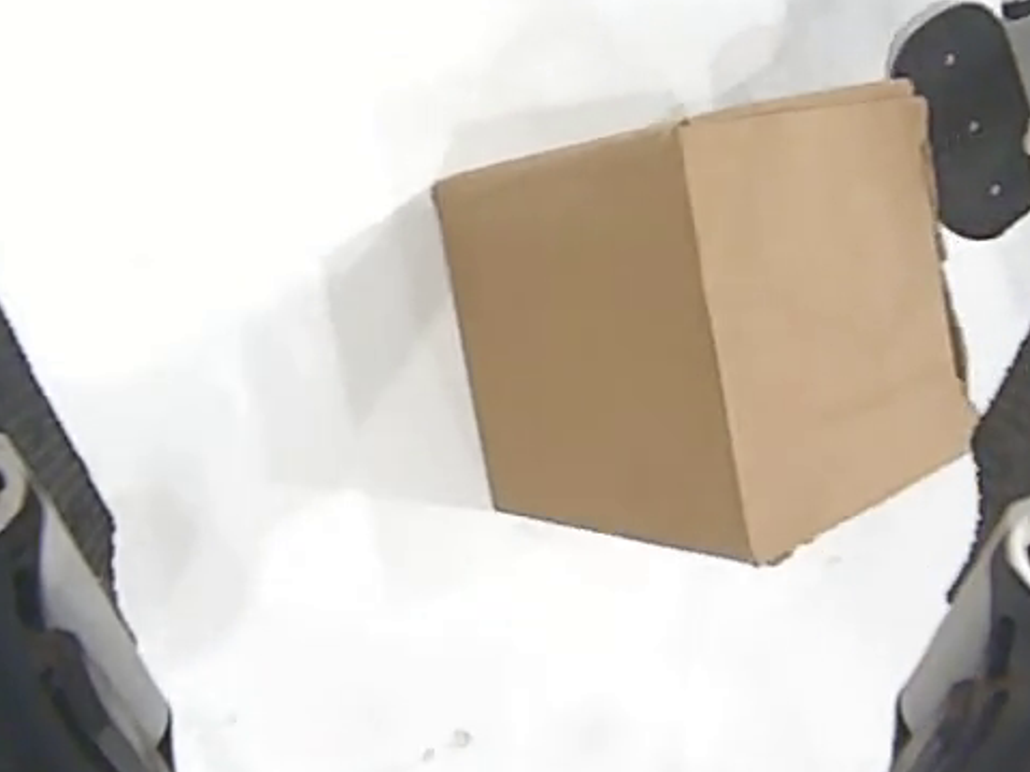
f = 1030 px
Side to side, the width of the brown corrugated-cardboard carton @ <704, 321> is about 106mm.
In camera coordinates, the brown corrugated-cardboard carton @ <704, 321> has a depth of 183mm.
